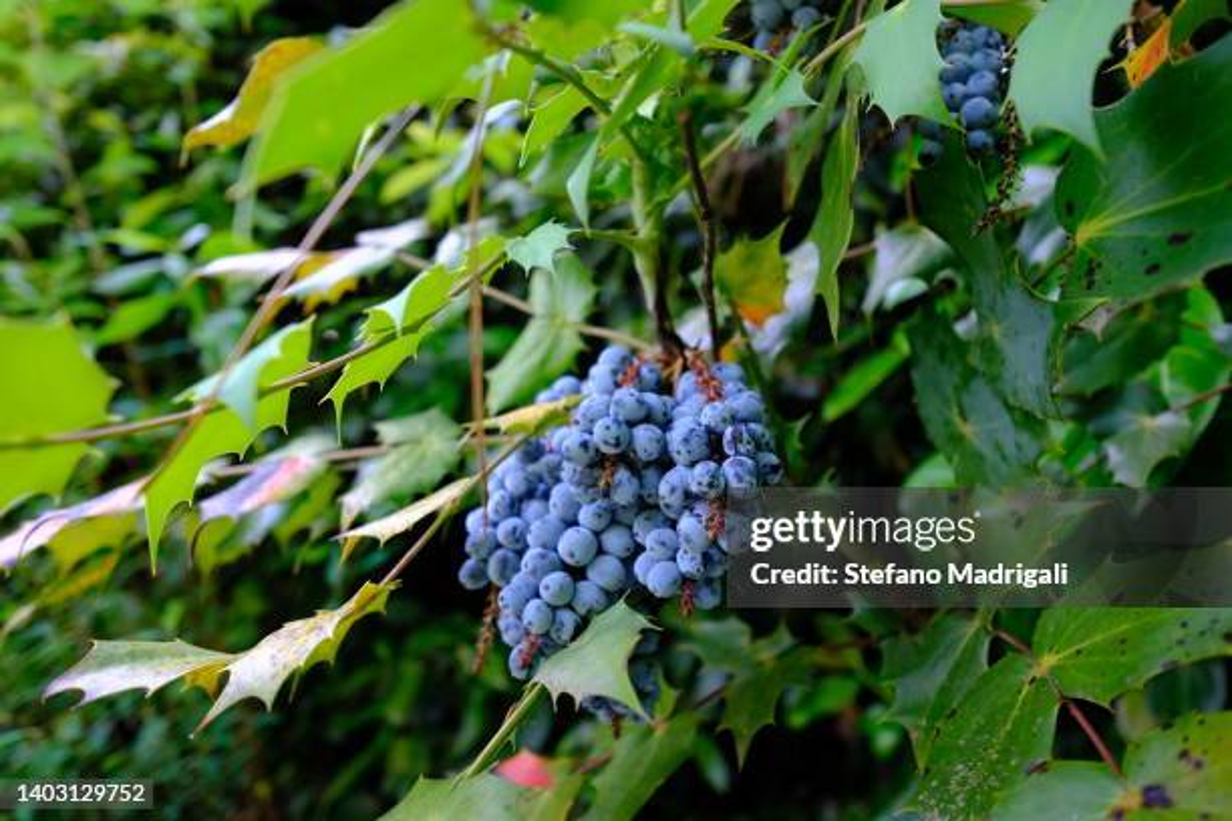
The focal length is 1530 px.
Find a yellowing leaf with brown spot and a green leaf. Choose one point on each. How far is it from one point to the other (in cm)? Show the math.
Yellowing leaf with brown spot: at (294, 650), depth ≈ 53.9 cm
Green leaf: at (995, 290), depth ≈ 58.2 cm
Gap across the image ≈ 28.8 cm
Depth gap = 58.2 − 53.9 = 4.3 cm
Total distance = √(gap across the image² + depth gap²) = √(28.8² + 4.3²) = 29.1 cm
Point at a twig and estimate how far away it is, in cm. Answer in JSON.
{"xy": [476, 280], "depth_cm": 49.3}
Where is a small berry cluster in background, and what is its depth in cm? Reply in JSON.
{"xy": [969, 87], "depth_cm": 56.8}
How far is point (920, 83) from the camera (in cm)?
48.0
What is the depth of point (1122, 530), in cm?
61.1
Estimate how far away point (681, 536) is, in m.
0.523
